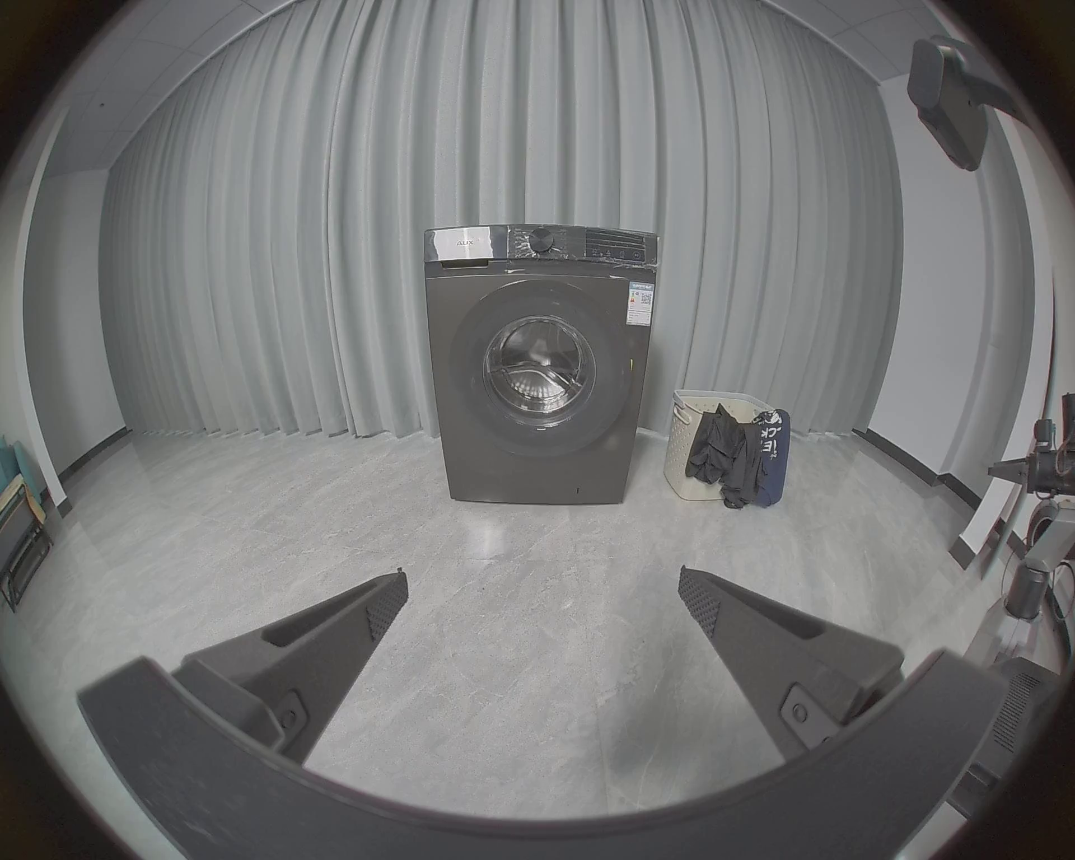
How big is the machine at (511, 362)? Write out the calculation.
Actual size ≈ 58.1 cm
Edge pixels: (432, 361), (645, 366)
Size in pixels = √((645 - 432)² + (366 - 361)²) = 213 px
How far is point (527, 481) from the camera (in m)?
0.919
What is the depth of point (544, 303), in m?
0.693
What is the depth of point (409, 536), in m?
0.825
